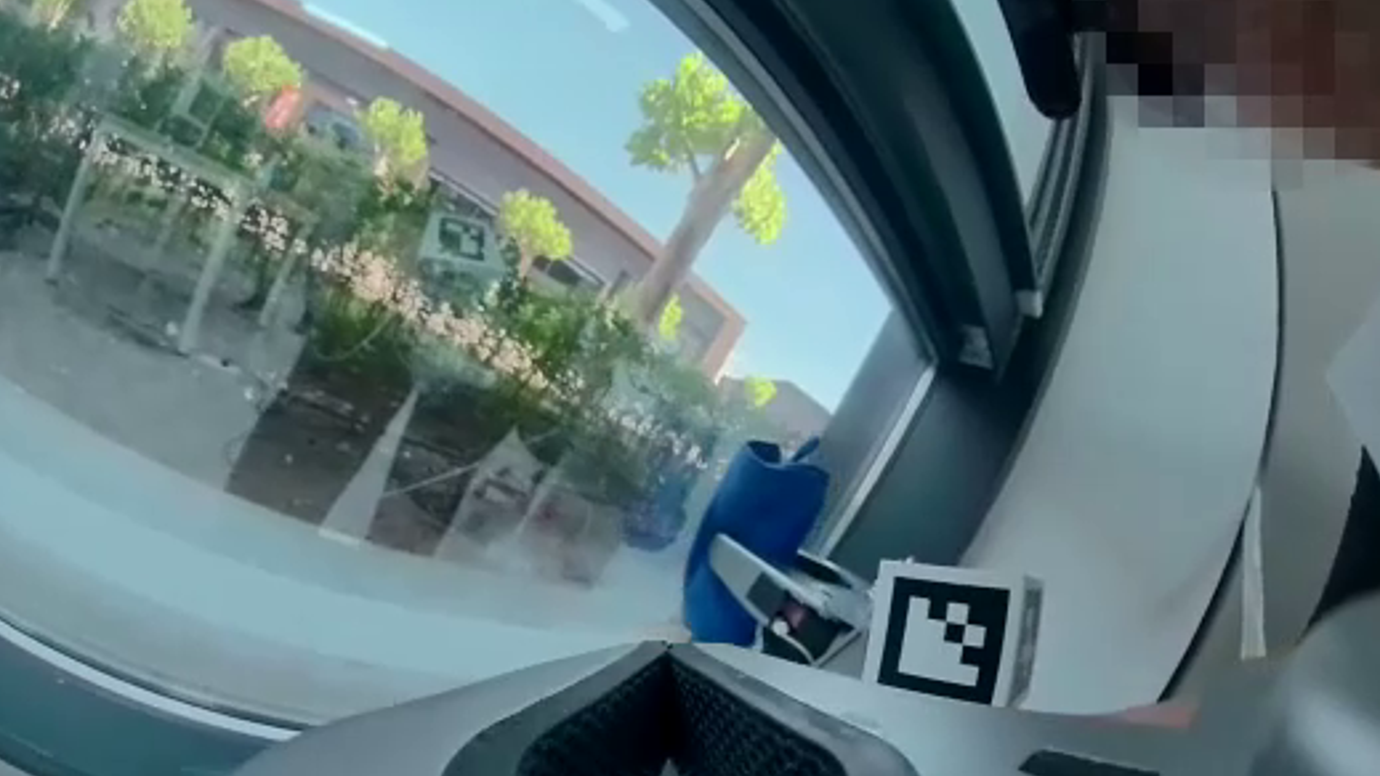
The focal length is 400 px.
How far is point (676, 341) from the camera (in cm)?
32.6
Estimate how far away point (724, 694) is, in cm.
8.1
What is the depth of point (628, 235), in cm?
26.8
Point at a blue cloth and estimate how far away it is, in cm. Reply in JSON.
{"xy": [769, 500], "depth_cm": 25.0}
